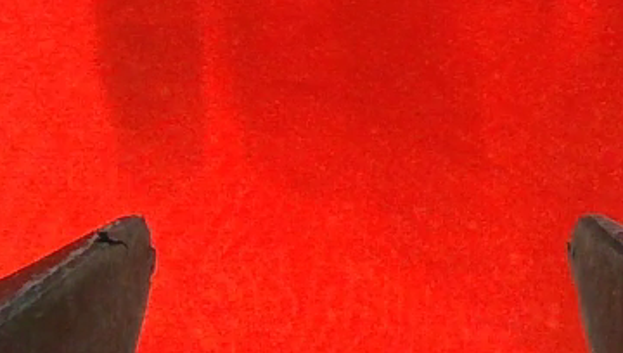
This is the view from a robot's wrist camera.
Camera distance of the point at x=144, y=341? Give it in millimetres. 227 mm
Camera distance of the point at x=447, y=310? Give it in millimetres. 208 mm
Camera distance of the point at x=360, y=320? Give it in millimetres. 213 mm
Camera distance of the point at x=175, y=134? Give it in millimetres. 203 mm
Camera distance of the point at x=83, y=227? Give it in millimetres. 217 mm
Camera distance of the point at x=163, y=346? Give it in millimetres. 227 mm
